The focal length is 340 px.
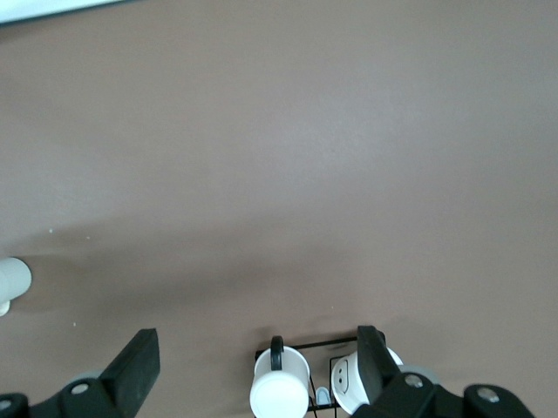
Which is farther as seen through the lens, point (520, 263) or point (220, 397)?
point (220, 397)

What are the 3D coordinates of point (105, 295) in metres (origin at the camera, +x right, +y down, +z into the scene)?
(-0.337, 0.164, 0.644)

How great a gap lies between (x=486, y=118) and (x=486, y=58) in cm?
10.1

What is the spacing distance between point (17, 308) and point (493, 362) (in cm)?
92.3

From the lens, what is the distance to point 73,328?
655 mm

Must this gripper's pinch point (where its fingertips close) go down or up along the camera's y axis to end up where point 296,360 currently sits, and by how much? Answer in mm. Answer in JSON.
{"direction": "down", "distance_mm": 187}

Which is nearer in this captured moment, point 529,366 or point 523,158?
point 523,158

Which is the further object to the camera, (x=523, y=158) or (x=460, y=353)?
(x=460, y=353)

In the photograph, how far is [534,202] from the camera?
600 mm

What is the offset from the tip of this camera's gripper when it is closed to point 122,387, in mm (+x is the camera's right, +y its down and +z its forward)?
(-44, 2, -47)

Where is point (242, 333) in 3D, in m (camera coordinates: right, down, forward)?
(-0.074, 0.235, 0.645)

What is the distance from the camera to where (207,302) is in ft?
2.100

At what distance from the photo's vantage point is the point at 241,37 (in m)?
0.583

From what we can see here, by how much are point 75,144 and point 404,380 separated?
0.680 m

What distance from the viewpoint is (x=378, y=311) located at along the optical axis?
632 mm

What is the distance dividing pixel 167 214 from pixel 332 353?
407 millimetres

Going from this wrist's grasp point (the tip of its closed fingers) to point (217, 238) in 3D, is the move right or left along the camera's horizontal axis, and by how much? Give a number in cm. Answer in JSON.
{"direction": "left", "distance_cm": 10.7}

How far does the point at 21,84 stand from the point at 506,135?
87.1cm

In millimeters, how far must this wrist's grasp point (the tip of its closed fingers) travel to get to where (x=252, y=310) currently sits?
495

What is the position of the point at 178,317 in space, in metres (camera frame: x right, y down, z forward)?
(-0.197, 0.206, 0.645)

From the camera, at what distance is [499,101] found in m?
0.582

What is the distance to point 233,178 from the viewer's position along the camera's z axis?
612 mm

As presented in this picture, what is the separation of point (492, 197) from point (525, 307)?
0.722 ft

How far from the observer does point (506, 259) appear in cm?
61.3

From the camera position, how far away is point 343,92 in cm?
58.9
